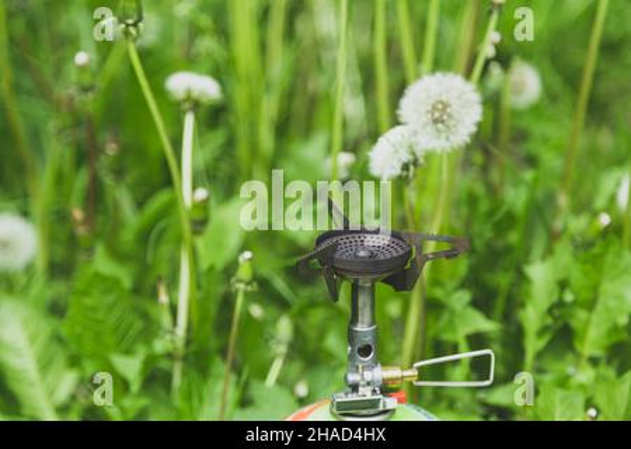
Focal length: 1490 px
the perforated burner cap at (x=363, y=253) distance from the camping stove burner at (x=362, y=327): 4.0 cm.
the point at (x=522, y=79) distance from the point at (x=152, y=38): 23.9 cm.
the point at (x=42, y=143) distance from the point at (x=553, y=216): 35.6 cm.
the camping stove burner at (x=362, y=327) observed depth: 68.0 cm.
the perforated burner cap at (x=363, y=253) depth value: 65.9 cm.
the point at (x=42, y=143) depth estimate: 101.4 cm.
